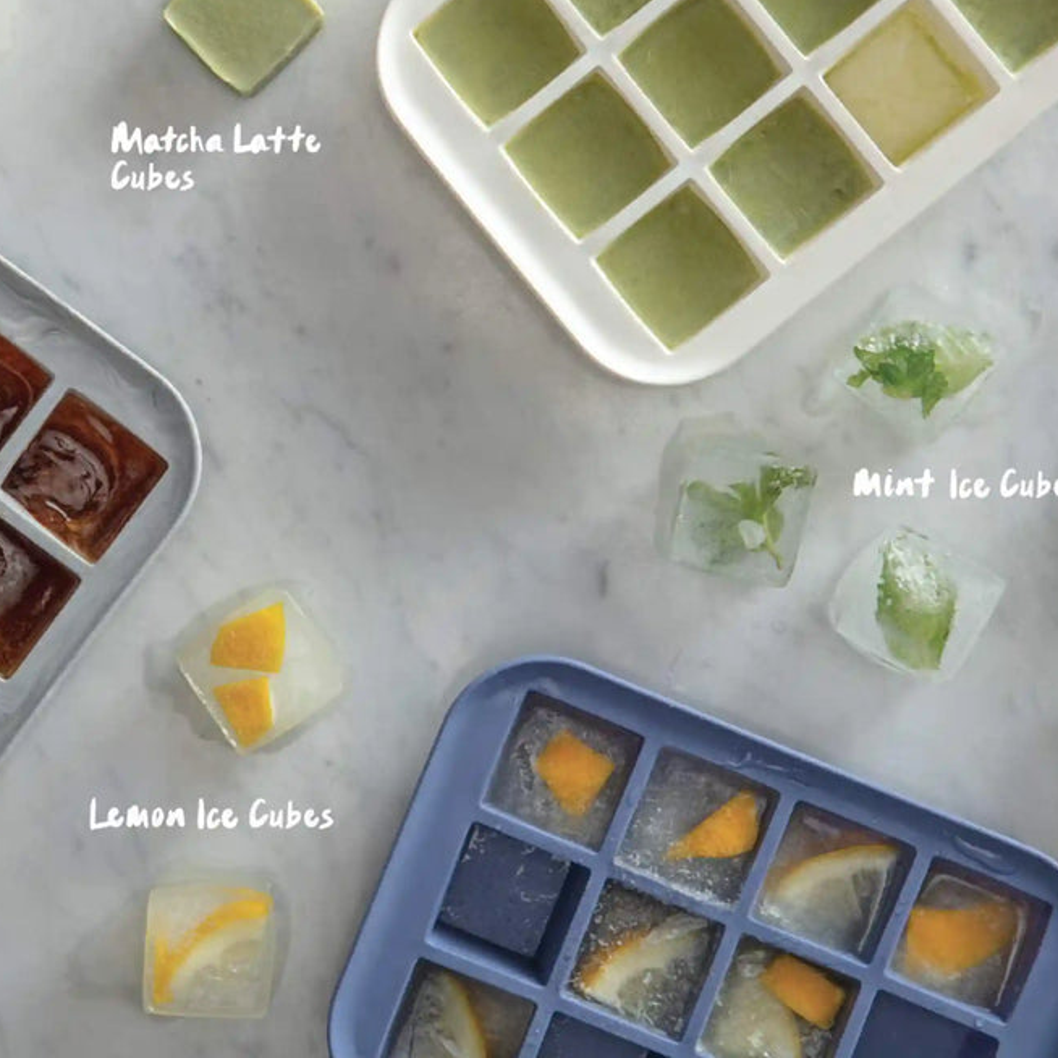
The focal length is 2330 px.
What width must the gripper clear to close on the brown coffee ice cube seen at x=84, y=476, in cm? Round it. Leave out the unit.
4

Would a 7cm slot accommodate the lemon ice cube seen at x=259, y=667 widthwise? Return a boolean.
True

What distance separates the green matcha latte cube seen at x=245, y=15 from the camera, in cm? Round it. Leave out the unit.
56

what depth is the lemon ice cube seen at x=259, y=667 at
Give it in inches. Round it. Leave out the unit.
22

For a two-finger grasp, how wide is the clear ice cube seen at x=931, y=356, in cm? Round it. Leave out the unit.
3

